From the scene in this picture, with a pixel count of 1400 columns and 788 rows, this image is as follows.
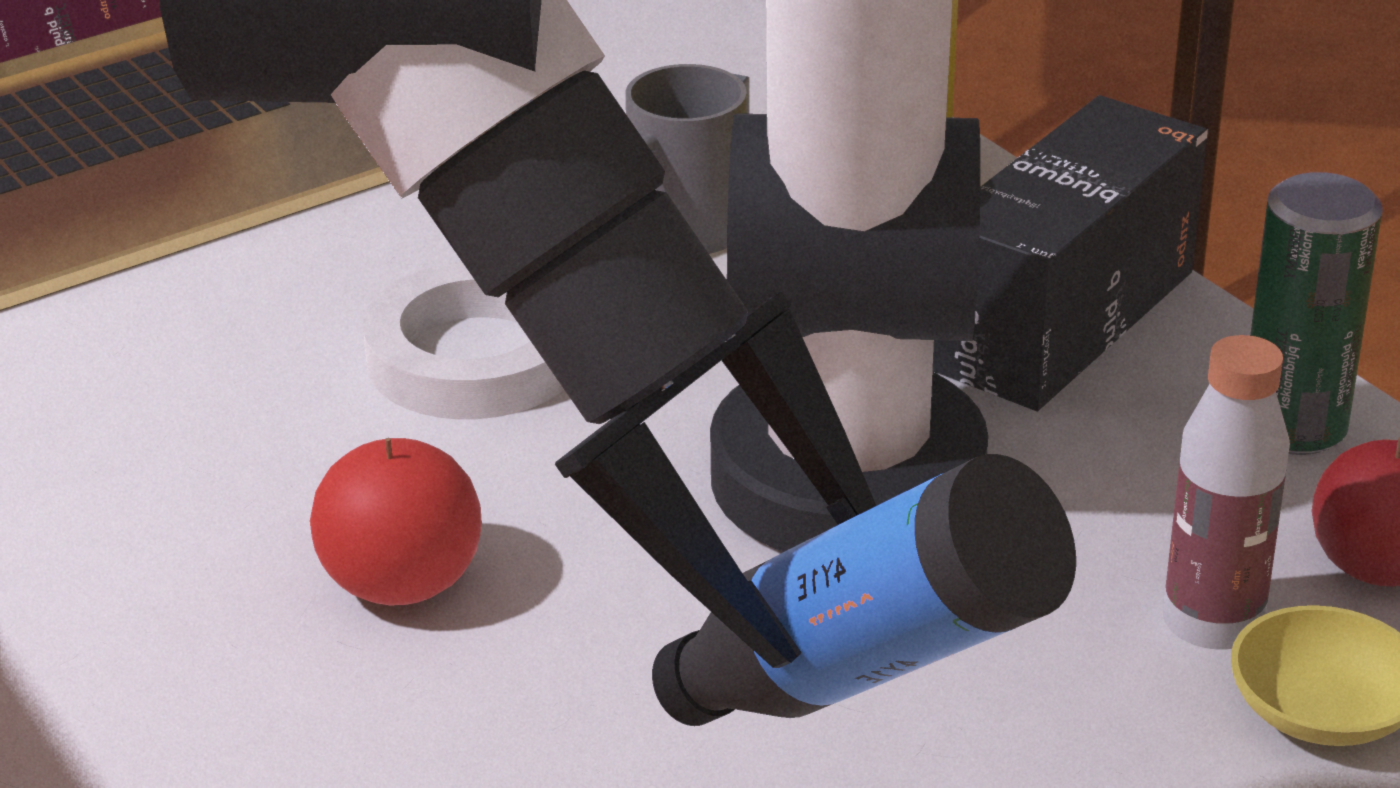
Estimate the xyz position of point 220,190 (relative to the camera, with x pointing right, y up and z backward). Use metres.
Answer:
(-0.273, 0.116, -1.493)

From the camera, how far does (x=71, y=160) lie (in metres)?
1.52

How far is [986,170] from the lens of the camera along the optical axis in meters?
1.52

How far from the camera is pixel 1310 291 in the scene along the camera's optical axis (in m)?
1.23

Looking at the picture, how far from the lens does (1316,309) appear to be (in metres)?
1.24

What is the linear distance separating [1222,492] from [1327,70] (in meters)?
1.91

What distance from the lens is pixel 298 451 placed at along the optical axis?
130.2 cm

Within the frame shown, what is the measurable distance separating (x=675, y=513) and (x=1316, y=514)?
0.49 metres

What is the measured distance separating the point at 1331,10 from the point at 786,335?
2.35 meters

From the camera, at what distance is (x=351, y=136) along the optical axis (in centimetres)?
154.3

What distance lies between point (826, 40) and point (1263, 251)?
290 millimetres

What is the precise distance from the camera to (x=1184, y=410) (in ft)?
4.33

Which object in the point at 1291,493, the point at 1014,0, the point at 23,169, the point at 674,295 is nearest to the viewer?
the point at 674,295

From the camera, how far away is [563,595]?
1206mm

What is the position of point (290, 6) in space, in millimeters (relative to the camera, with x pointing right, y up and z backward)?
(-120, 114, -770)

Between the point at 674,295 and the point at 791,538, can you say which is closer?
the point at 674,295

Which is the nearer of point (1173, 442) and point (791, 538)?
point (791, 538)

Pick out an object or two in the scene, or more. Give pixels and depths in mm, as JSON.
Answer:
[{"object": "bottle", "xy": [1228, 497], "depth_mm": 1121}, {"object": "can", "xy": [1316, 299], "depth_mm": 1233}]
